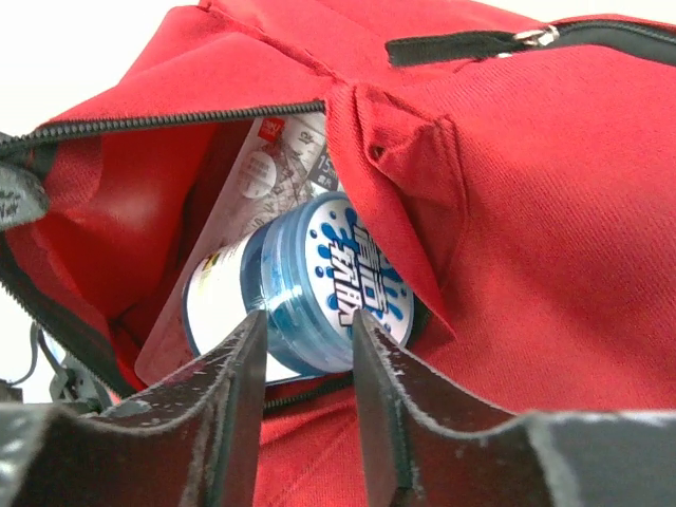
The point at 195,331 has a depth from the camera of 18 centimetres.
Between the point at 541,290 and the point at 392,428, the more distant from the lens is the point at 541,290.
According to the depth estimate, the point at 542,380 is 16 centimetres from the camera.
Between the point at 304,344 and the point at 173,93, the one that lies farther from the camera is the point at 304,344.
